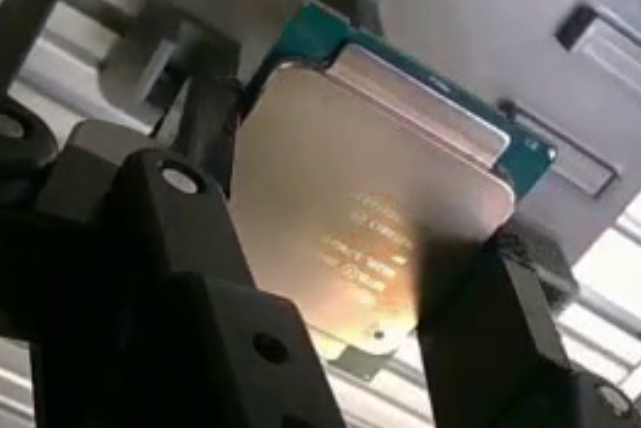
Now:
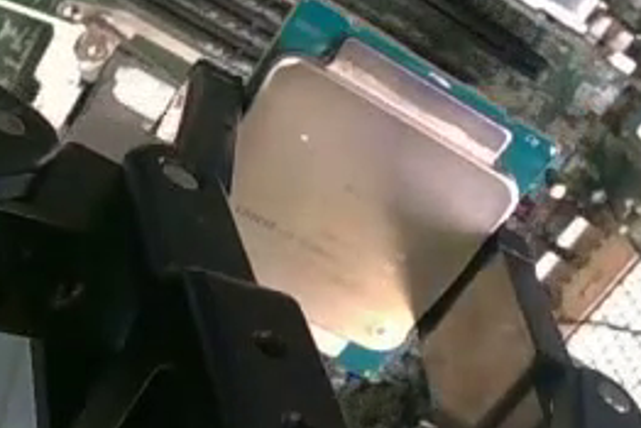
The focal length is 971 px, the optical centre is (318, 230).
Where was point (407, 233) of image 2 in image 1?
moved
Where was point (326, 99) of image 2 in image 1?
moved
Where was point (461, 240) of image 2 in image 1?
moved
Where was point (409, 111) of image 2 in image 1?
moved
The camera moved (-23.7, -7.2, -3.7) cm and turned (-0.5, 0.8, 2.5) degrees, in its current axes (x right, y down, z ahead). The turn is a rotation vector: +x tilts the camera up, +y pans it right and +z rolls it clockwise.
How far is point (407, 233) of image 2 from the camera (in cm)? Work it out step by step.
In image 1: it moved, so can't triangulate
Estimated depth ≈ 14.3 cm
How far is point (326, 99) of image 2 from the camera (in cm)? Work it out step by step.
In image 1: it moved, so can't triangulate
Estimated depth ≈ 13.2 cm
